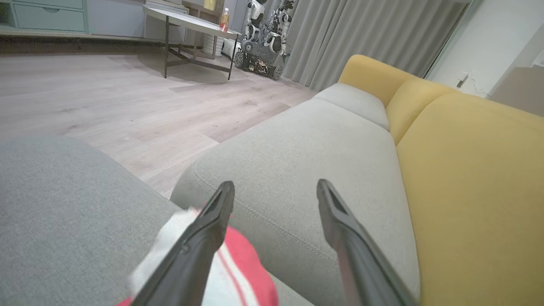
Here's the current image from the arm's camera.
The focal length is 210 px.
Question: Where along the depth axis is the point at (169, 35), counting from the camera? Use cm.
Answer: The camera is 224.1 cm from the point at (169, 35).

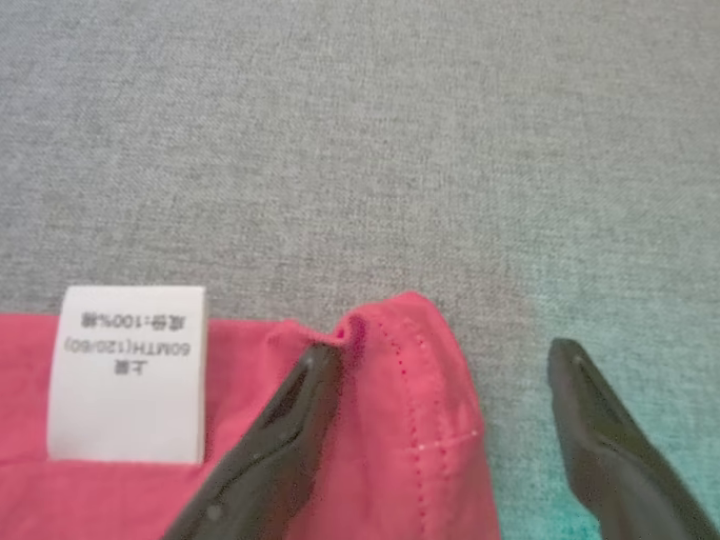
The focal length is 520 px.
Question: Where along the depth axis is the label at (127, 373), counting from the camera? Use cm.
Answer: The camera is 9.7 cm from the label at (127, 373).

